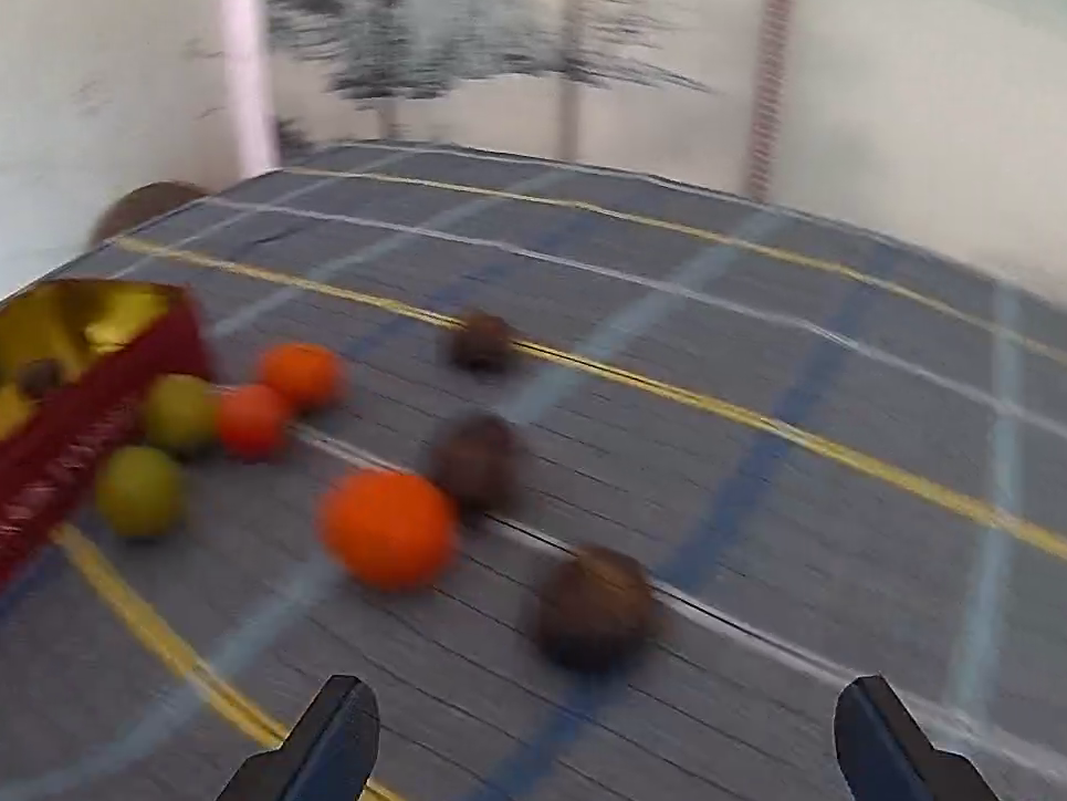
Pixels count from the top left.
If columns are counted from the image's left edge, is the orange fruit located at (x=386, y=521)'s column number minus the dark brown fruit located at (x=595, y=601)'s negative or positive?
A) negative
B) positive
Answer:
A)
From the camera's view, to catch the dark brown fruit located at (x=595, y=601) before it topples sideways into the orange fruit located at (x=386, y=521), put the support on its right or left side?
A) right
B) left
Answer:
B)
